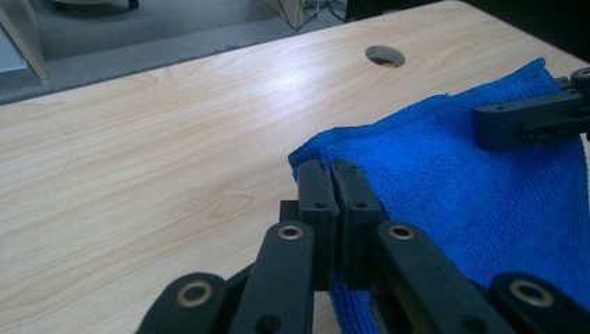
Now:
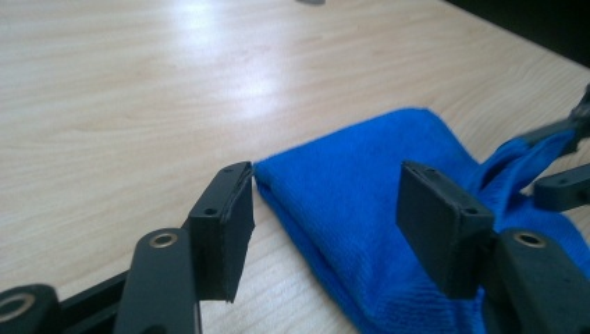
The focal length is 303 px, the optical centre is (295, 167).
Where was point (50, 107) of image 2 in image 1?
[122, 289]
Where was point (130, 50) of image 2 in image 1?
[200, 174]
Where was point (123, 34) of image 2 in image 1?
[189, 144]
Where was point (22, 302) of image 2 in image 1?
on the gripper
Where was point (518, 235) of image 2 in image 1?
on the gripper
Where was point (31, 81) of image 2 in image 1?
[98, 241]
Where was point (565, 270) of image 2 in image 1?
on the gripper
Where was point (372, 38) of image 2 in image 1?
hidden
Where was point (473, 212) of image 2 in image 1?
on the gripper
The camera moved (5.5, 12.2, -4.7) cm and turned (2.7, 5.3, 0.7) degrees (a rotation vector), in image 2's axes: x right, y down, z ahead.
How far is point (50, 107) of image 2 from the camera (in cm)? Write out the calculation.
In image 1: (122, 289)
Lens distortion: small
Corrected for the turn = (122, 289) rotated by (-2.7, -5.3, -0.7) degrees = (80, 317)
Disparity in y = 317 - 107 = 210 px
Pixels from centre = 317 - 167 = 150 px
Depth = (focal length × move down - pixels from centre × move ahead) / disparity = (303 × 12.2 - 150 × (-4.7)) / 210 = (3696.6 - (-705)) / 210 = 4401.6 / 210 = 21.0 cm
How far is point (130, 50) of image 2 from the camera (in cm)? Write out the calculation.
In image 1: (200, 174)
Lens distortion: small
Corrected for the turn = (200, 174) rotated by (-2.7, -5.3, -0.7) degrees = (168, 190)
Disparity in y = 190 - 50 = 140 px
Pixels from centre = 190 - 167 = 23 px
Depth = (focal length × move down - pixels from centre × move ahead) / disparity = (303 × 12.2 - 23 × (-4.7)) / 140 = (3696.6 - (-108.1)) / 140 = 3804.7 / 140 = 27.2 cm
